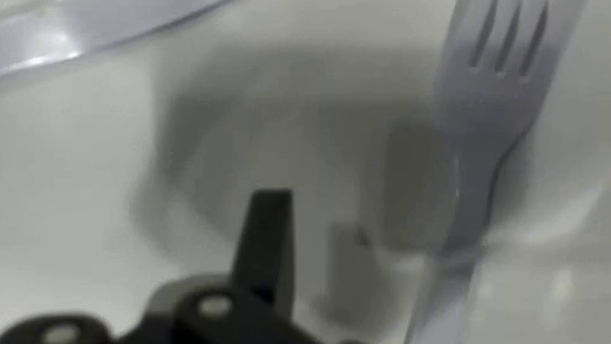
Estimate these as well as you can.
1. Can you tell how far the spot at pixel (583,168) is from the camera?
7.9 in.
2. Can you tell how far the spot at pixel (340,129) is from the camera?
7.7 in.
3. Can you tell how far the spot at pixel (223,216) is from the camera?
7.9 in.
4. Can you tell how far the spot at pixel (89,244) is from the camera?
7.9 in.
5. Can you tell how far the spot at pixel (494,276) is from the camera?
8.2 in.
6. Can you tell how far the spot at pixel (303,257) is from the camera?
8.0 in.
